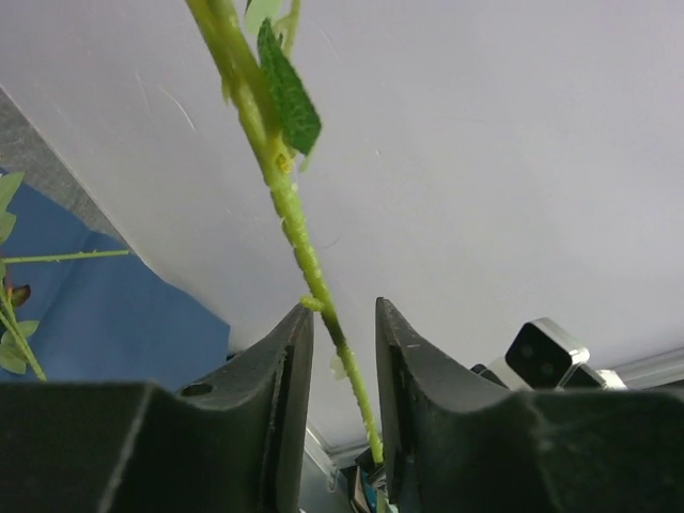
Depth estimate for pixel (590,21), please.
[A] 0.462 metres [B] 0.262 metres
A
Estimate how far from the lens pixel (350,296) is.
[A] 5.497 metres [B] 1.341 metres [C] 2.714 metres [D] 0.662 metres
D
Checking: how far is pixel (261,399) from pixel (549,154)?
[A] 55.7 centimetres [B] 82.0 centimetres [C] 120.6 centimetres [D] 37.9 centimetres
A
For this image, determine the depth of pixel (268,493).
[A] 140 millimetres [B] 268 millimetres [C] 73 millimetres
C
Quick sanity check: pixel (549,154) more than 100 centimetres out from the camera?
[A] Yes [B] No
B
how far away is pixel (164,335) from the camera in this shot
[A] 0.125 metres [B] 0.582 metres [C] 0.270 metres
B
